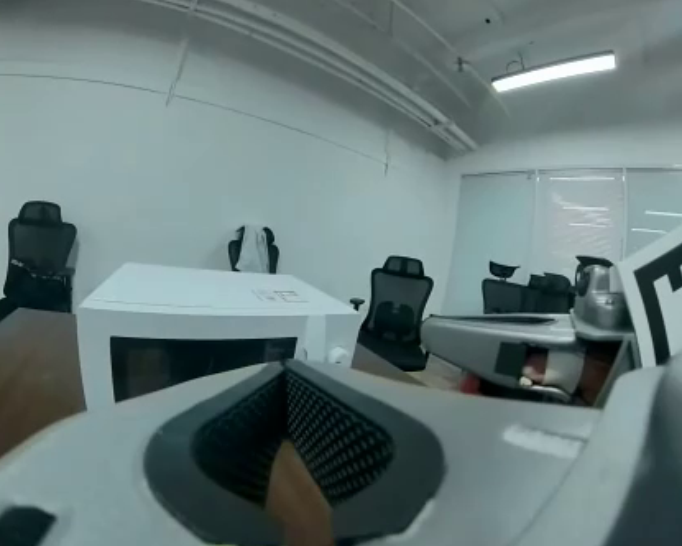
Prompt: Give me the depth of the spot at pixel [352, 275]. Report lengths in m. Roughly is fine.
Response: 2.84

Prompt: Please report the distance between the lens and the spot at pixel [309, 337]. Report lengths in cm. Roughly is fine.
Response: 41

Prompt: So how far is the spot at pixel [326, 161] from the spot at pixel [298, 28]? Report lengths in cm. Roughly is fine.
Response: 125

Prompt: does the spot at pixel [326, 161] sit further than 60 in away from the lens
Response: yep

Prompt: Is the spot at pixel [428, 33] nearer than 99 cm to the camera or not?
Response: nope

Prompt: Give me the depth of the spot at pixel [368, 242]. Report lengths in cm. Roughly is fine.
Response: 291

